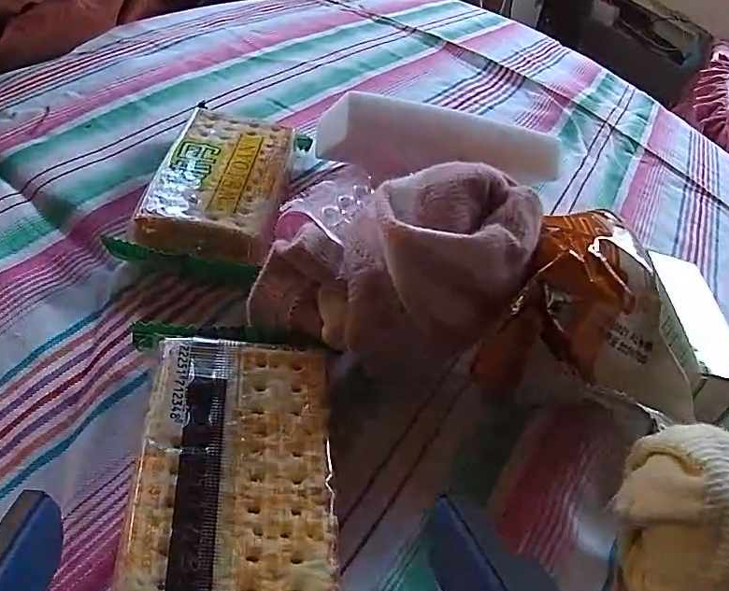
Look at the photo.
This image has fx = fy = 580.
How much is the distance from point <324, 314> to point <257, 242> in m? 0.049
How far off is point <324, 314> from whoever took this picture in m? 0.150
Please estimate how far point <293, 463> lies from point <704, 552>. Use m. 0.103
Tell me whether point <257, 242> is closer to the camera than point <180, 383>. No
Give me the direct distance from point <543, 552> to point <180, 383>. Use m. 0.109
Determine whether point <547, 365> is positioned at a distance of less than 0.085 metres from the camera. No
Need depth of point <704, 552> from the camera. Use m. 0.109
depth from camera for point <543, 552>
Use m. 0.143
